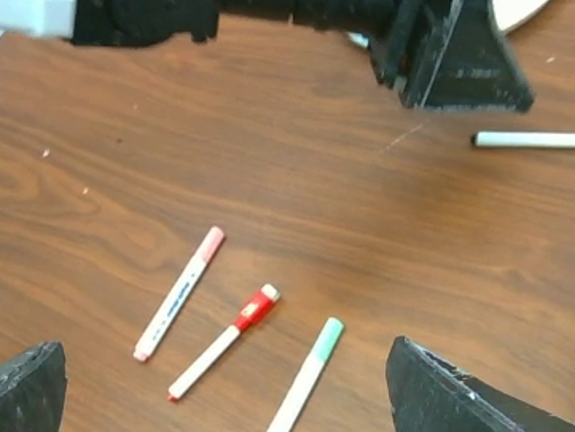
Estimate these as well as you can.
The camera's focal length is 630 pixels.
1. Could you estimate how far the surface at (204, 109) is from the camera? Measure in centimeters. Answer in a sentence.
That's 60.4 centimeters.
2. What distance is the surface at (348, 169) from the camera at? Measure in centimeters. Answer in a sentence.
It's roughly 51.2 centimeters from the lens.
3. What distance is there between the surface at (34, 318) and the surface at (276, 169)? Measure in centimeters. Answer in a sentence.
My estimate is 25.1 centimeters.
